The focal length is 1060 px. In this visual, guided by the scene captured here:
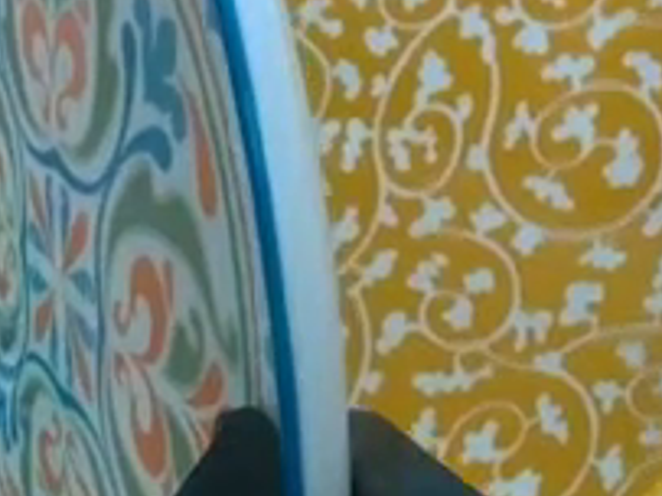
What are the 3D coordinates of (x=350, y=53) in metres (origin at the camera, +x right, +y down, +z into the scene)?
(0.004, -0.044, 0.242)

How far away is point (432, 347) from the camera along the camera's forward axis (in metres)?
0.219

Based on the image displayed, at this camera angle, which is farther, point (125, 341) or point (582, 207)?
point (582, 207)

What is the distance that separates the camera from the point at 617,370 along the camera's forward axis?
0.202 meters

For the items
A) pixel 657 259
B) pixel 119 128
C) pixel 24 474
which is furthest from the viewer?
pixel 657 259

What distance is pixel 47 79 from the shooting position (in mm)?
154

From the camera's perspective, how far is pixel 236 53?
0.268 feet

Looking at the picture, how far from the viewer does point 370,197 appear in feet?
0.760

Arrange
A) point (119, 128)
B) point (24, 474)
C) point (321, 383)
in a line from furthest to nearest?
point (24, 474) → point (119, 128) → point (321, 383)

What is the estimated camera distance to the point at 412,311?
0.223 meters

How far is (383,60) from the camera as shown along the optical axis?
239 millimetres

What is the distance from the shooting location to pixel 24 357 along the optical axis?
0.569 feet

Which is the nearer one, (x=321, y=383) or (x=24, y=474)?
(x=321, y=383)

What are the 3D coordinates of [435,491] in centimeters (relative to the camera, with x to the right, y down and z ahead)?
(0.8, 1.9, 8.5)

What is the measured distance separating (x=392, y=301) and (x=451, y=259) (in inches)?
0.59

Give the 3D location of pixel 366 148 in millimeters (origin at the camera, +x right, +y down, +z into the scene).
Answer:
(7, -22, 235)

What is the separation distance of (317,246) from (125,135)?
60 millimetres

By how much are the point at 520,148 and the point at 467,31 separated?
30 mm

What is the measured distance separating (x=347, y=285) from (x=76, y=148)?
9.2 cm

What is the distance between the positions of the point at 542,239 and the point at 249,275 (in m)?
0.118

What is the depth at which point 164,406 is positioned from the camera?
135 mm

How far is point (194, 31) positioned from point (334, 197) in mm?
122
